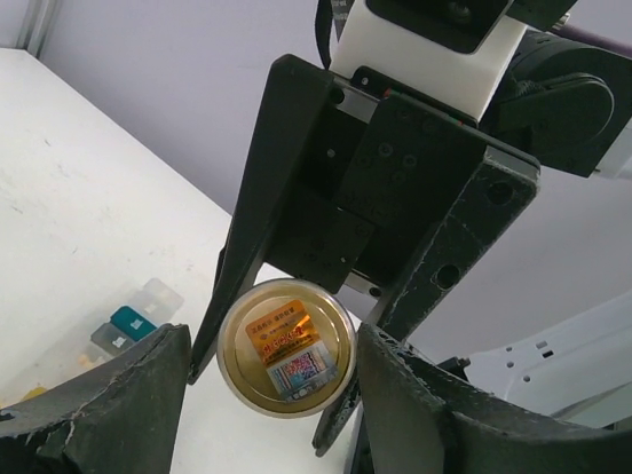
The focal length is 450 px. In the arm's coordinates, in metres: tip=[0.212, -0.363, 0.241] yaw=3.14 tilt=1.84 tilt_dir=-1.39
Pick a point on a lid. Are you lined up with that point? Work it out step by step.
Lid: pixel (286, 348)
Going straight down, the gripper lands: below the image
Offset right in the image ≈ -0.002 m
Offset up in the image ≈ -0.018 m (measured parallel to the ground, though from here the point appears above the landing spot)
Image right, in the arm's axes = (cos(yaw), sin(yaw)) = (cos(3.14), sin(3.14)) = (-1.000, 0.002)
Image up, in the arm's axes = (-sin(yaw), cos(yaw)) = (-0.002, -1.000)
Move = offset right × image right + offset up × image up = -0.002 × (-1.000, 0.002) + (-0.018) × (-0.002, -1.000) = (0.002, 0.018) m
Target = tip + move = (0.212, -0.363) + (0.002, 0.018) = (0.214, -0.345) m
Length of the move = √(0.002² + 0.018²) = 0.018 m
Lined up (within 0.02 m)? 0.018 < 0.02, so yes
